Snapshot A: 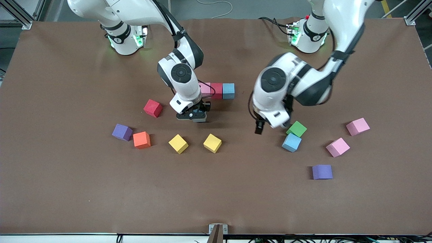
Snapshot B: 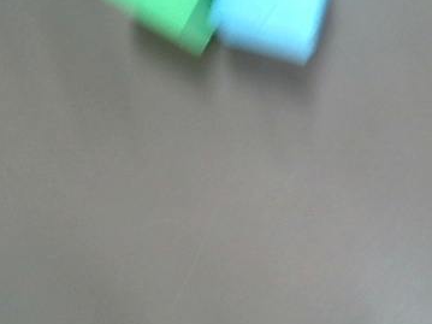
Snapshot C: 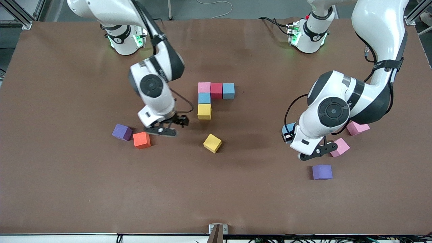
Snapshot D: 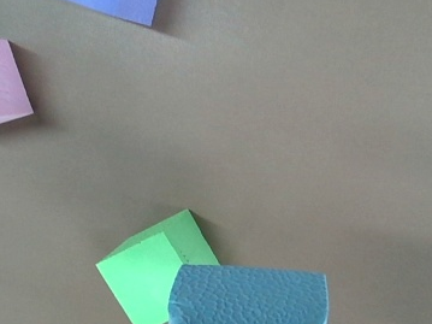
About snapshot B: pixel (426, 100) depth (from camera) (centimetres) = 31
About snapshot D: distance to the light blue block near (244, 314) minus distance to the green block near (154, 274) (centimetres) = -18
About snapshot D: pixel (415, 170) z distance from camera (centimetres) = 34
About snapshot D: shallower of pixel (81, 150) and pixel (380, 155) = pixel (380, 155)
